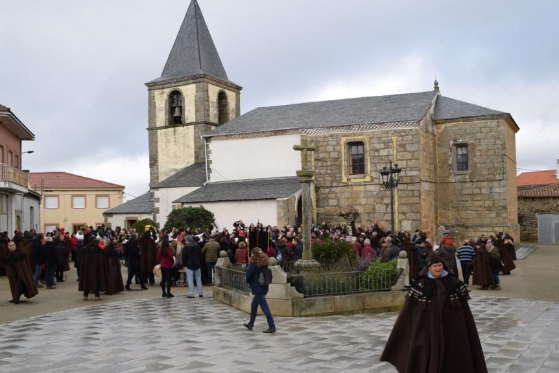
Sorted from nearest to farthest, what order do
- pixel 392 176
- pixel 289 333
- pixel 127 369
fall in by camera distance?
pixel 127 369 < pixel 289 333 < pixel 392 176

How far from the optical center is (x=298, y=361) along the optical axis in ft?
26.8

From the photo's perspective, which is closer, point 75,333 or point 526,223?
point 75,333

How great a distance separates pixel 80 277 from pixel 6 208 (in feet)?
43.3

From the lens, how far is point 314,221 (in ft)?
99.0

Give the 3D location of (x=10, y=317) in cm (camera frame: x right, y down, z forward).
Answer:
(-538, 262, 1225)

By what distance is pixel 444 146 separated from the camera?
31.1 meters

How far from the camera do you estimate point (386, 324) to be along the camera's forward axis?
1097 cm

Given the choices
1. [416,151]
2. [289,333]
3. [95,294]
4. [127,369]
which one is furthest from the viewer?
[416,151]

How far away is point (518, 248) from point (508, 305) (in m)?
18.4

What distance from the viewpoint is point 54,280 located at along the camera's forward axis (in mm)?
18923

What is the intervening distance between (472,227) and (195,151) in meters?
17.0

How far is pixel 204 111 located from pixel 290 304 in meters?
27.2

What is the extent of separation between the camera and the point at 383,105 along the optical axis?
1263 inches

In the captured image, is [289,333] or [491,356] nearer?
[491,356]

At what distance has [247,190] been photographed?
30.8m

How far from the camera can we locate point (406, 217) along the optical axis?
2879cm

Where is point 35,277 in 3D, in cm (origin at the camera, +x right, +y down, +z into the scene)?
(-686, 256, 1727)

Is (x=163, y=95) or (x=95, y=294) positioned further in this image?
(x=163, y=95)

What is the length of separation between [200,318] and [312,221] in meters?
18.7

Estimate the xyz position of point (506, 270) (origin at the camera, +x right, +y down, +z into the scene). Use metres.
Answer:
(7.23, 2.68, 19.76)

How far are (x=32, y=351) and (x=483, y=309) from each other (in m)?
8.69

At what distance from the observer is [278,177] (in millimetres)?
31809
